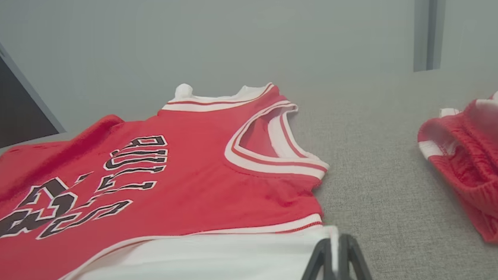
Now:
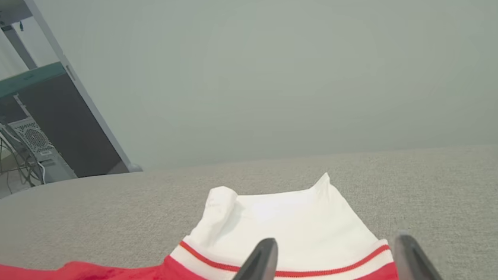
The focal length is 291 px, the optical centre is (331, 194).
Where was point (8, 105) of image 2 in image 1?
out of view
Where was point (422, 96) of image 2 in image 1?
[330, 43]
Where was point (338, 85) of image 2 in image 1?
[258, 37]
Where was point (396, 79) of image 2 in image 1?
[306, 28]
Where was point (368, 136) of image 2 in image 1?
[291, 82]
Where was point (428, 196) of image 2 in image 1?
[316, 94]
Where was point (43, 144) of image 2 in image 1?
out of view
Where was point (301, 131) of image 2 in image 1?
[231, 83]
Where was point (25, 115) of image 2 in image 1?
out of view
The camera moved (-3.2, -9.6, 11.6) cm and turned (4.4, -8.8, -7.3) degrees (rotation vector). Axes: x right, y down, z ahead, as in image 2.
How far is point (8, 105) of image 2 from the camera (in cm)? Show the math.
Same point in image 1: out of view, so can't triangulate
Estimated depth: about 81.8 cm
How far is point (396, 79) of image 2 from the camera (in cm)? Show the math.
Same point in image 1: (306, 28)
Lens distortion: small
With the camera's turn undone = (306, 28) rotated by (-4.4, 8.8, 7.3) degrees = (370, 57)
Parallax in x = 370 - 396 = -26 px
Pixels from centre = 370 - 331 = 39 px
Depth = (focal length * move right - pixels from centre * move ahead) / parallax = (291 * (-3.2) - 39 * 11.6) / (-26) = (-931.2 - 452.4) / (-26) = -1383.6 / (-26) = 53.2 cm
